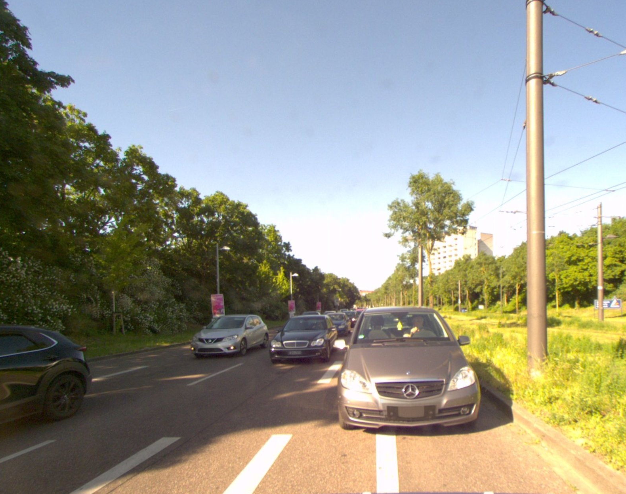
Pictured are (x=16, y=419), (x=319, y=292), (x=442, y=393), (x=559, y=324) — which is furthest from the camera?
(x=319, y=292)

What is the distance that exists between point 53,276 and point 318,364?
15.9 meters

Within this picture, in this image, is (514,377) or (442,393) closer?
(442,393)

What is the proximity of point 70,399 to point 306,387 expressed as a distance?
13.2 feet

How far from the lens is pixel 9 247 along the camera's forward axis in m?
18.6

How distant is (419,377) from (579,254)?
50989 mm

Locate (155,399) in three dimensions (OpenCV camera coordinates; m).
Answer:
(-3.08, 3.07, 7.33)

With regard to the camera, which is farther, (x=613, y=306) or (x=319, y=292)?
(x=319, y=292)

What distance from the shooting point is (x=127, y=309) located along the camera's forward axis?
22.2 m

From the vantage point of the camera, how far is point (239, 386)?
322 inches

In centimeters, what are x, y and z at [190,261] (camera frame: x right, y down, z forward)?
(-1026, 154, 3374)

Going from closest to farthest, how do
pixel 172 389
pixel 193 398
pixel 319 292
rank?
1. pixel 193 398
2. pixel 172 389
3. pixel 319 292

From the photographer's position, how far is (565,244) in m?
46.3

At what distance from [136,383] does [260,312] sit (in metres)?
34.3

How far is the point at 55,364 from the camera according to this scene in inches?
232

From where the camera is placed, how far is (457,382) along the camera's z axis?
3.89m

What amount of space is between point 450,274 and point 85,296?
5266 cm

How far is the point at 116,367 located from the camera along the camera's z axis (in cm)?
1252

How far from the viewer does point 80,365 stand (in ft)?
21.2

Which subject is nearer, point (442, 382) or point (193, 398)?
point (442, 382)

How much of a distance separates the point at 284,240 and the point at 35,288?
4185 centimetres

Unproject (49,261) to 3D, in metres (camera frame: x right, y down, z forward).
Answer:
(-12.85, 0.98, 20.42)

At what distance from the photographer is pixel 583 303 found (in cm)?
4543
